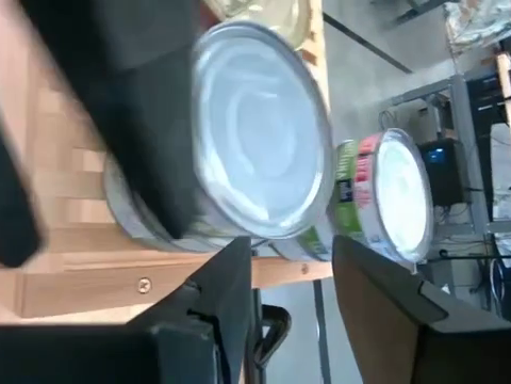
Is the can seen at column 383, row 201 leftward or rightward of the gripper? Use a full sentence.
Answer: To bring the tool in line with the can seen at column 383, row 201, nudge it right.
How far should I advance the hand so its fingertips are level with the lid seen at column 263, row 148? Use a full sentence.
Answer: The approach-axis offset between the TCP and the lid seen at column 263, row 148 is 0.05 meters.
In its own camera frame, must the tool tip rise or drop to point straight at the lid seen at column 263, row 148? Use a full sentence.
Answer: Per the wrist feed, pointing the jaws at the lid seen at column 263, row 148 needs a move up.
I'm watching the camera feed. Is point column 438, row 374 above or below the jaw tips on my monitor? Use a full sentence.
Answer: Point column 438, row 374 appears below the jaw tips in the frame.
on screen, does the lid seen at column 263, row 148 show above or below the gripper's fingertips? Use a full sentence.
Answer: The lid seen at column 263, row 148 appears above the gripper's fingertips in the image.
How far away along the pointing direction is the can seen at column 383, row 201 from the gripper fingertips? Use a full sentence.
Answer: Looking down the gripper's axis, the fingertips are behind the can seen at column 383, row 201 by 0.09 meters.
